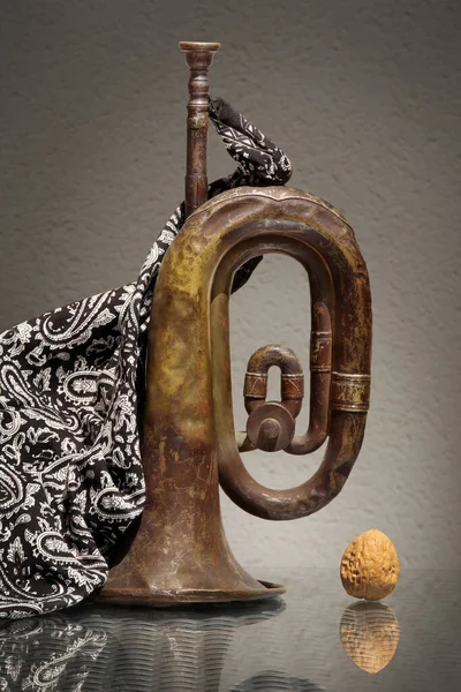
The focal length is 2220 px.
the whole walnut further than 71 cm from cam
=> Yes.
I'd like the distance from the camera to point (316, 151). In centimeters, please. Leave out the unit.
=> 155
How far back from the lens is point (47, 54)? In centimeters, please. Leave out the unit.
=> 153
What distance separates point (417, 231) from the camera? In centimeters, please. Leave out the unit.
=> 155
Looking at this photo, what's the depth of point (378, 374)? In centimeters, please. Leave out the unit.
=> 155
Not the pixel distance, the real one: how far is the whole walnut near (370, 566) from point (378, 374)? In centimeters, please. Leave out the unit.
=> 33
